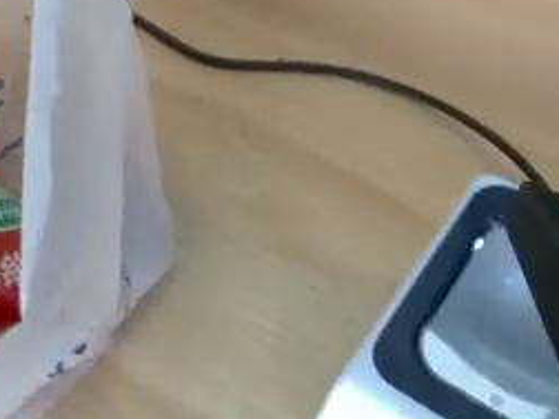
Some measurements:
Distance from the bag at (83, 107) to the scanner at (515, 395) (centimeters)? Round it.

~16 cm

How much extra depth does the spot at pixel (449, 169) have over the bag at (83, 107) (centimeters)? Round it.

~14 cm

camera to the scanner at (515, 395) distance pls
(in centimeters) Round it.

~23 cm

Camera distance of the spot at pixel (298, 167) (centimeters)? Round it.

~36 cm

